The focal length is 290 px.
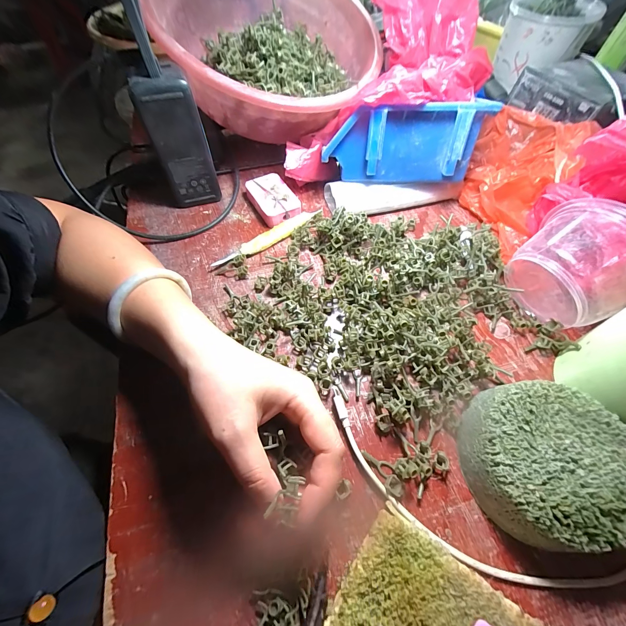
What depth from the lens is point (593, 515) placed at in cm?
17.4

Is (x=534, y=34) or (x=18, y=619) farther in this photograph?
(x=534, y=34)

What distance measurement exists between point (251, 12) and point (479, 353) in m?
0.522

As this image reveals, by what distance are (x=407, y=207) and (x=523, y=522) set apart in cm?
32.7

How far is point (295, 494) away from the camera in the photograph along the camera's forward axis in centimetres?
16.9

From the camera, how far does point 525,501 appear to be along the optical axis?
180 millimetres

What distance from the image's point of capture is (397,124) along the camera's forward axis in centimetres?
30.5

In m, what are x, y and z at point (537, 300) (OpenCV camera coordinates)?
(0.238, -0.013, 0.306)

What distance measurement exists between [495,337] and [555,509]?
0.147m

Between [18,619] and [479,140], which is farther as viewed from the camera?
[479,140]

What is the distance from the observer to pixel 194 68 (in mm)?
266

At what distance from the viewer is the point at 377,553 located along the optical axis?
0.546 ft

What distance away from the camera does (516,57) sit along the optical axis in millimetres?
432

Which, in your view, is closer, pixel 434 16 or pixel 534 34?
pixel 434 16

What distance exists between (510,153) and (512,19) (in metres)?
0.208

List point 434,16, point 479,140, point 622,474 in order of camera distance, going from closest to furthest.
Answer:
point 622,474 < point 434,16 < point 479,140

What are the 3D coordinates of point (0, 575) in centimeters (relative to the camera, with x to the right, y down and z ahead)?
(-15.5, 13.1, 14.4)

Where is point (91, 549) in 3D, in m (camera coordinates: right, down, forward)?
(-0.145, 0.155, 0.189)

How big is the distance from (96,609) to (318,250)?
0.331 meters

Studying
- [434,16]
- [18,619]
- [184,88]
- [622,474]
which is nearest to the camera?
[18,619]

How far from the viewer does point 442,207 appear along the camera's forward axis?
0.377 meters

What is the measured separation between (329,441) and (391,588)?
0.273 ft

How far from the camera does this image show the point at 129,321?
22.2 centimetres
